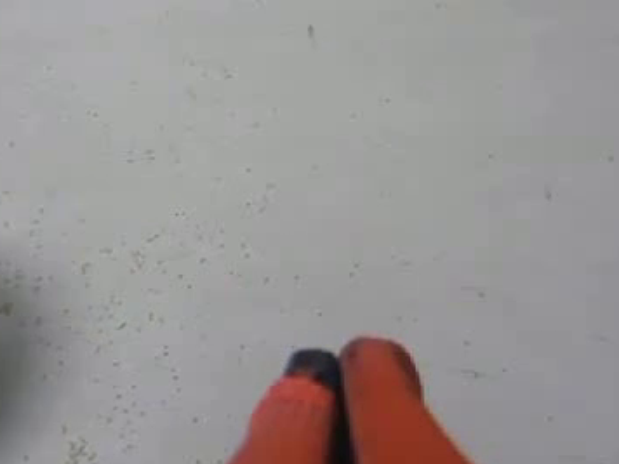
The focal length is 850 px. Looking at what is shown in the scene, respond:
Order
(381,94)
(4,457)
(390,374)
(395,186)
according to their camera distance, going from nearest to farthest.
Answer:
(390,374), (4,457), (395,186), (381,94)

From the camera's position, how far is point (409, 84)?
0.484m

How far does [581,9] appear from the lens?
49.8 centimetres

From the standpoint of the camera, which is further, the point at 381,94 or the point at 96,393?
the point at 381,94

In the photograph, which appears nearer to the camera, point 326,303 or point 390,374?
point 390,374

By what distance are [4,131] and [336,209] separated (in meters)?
0.209

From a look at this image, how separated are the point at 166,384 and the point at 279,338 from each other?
55 millimetres

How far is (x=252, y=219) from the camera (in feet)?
1.457

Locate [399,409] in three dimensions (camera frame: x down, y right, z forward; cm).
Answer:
(2.0, 1.0, 9.7)

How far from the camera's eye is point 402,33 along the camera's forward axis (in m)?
0.507

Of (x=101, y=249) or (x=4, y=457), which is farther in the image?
(x=101, y=249)

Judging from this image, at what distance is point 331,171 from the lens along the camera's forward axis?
1.491 feet

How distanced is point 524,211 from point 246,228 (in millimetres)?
141

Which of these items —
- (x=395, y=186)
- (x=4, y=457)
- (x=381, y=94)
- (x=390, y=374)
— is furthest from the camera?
(x=381, y=94)

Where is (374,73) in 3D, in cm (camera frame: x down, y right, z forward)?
(-9.2, 3.8, 49.2)

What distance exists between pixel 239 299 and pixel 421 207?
103 millimetres

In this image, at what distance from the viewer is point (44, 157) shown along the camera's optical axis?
48.9 centimetres

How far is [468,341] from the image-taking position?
388mm

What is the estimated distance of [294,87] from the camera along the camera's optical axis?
1.622 feet

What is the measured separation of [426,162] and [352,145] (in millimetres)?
43

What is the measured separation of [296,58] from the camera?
1.667ft

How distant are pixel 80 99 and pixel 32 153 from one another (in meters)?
0.045

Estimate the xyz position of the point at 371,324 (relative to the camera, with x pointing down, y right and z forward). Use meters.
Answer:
(0.043, 0.029, 0.400)
